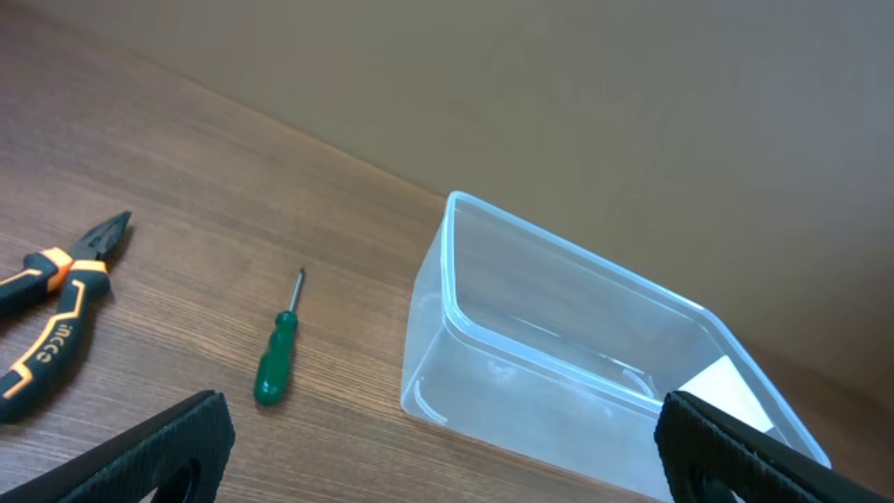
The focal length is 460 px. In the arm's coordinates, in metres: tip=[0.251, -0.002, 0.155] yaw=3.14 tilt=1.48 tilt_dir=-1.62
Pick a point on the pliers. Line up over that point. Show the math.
Pliers: pixel (57, 270)
Where the gripper would land: below the picture
Offset right in the picture ≈ -0.167 m
Offset up in the picture ≈ 0.148 m
Picture right, in the arm's axes = (cos(yaw), sin(yaw)) = (cos(3.14), sin(3.14)) = (-1.000, 0.002)
Picture up, in the arm's axes = (-sin(yaw), cos(yaw)) = (-0.002, -1.000)
Move = offset right * picture right + offset up * picture up = -0.167 * (-1.000, 0.002) + 0.148 * (-0.002, -1.000) = (0.167, -0.148) m
New position = tip + move = (0.251, -0.002) + (0.167, -0.148) = (0.418, -0.150) m
Distance to move = sqrt(0.167^2 + (-0.148)^2) = 0.223 m
Lined up already (within 0.02 m)? 0.223 >= 0.02, so no
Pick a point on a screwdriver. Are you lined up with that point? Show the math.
Screwdriver: pixel (274, 369)
Where the gripper would land: below the picture
Offset right in the picture ≈ -0.036 m
Offset up in the picture ≈ 0.130 m
Picture right, in the arm's axes = (cos(yaw), sin(yaw)) = (cos(3.14), sin(3.14)) = (-1.000, 0.002)
Picture up, in the arm's axes = (-sin(yaw), cos(yaw)) = (-0.002, -1.000)
Move = offset right * picture right + offset up * picture up = -0.036 * (-1.000, 0.002) + 0.130 * (-0.002, -1.000) = (0.036, -0.130) m
New position = tip + move = (0.251, -0.002) + (0.036, -0.130) = (0.287, -0.132) m
Distance to move = sqrt(0.036^2 + (-0.130)^2) = 0.135 m
Lined up (within 0.02 m)? 0.135 >= 0.02, so no
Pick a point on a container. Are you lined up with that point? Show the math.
Container: pixel (553, 343)
Where the gripper would land: below the picture
Offset right in the picture ≈ 0.198 m
Offset up in the picture ≈ 0.270 m
Picture right, in the arm's axes = (cos(yaw), sin(yaw)) = (cos(3.14), sin(3.14)) = (-1.000, 0.002)
Picture up, in the arm's axes = (-sin(yaw), cos(yaw)) = (-0.002, -1.000)
Move = offset right * picture right + offset up * picture up = 0.198 * (-1.000, 0.002) + 0.270 * (-0.002, -1.000) = (-0.199, -0.270) m
New position = tip + move = (0.251, -0.002) + (-0.199, -0.270) = (0.052, -0.272) m
Distance to move = sqrt((-0.199)^2 + (-0.270)^2) = 0.335 m
Lined up (within 0.02 m)? 0.335 >= 0.02, so no
